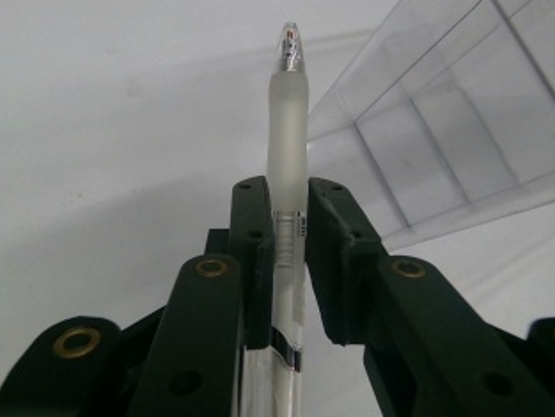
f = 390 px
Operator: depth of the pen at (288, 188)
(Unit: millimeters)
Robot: 96
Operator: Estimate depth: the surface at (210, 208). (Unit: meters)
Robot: 0.151
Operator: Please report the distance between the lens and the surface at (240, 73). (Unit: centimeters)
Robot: 17.5
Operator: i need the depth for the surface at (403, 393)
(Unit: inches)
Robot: 2.7
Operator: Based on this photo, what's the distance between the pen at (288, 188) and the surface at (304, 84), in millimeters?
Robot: 30
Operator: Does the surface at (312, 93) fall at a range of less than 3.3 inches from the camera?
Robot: nope
